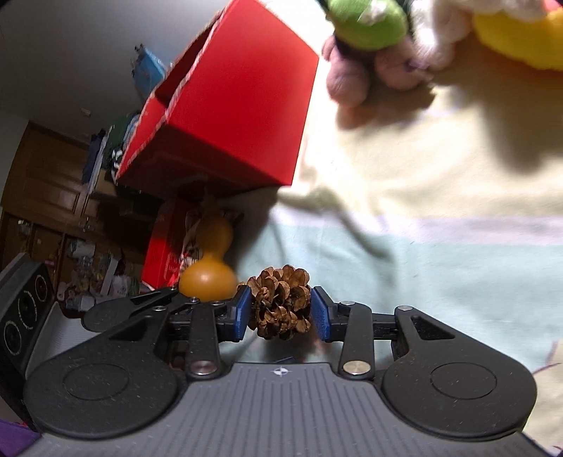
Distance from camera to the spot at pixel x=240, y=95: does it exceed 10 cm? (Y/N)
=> Y
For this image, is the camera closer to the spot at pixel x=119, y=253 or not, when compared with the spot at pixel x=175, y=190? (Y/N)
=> N
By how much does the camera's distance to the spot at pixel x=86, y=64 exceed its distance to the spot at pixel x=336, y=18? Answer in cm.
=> 70.0 cm
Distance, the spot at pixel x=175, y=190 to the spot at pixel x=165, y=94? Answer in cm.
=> 21.5 cm
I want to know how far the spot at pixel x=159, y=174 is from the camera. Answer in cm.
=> 29.1 cm
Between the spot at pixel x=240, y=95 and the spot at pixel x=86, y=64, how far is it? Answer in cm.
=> 132.8 cm
